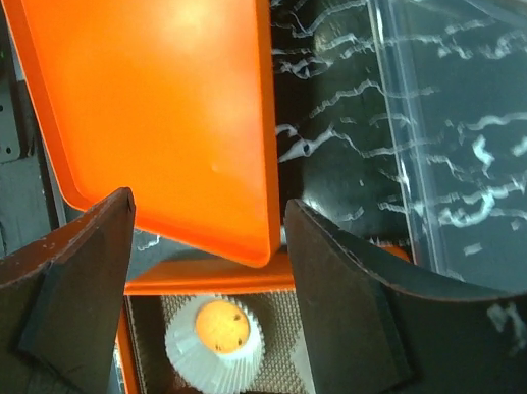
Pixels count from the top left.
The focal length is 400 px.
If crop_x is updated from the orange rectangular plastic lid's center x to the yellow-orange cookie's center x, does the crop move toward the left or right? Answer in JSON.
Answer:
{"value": "right"}
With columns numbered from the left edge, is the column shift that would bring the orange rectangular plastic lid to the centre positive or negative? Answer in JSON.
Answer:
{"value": "positive"}
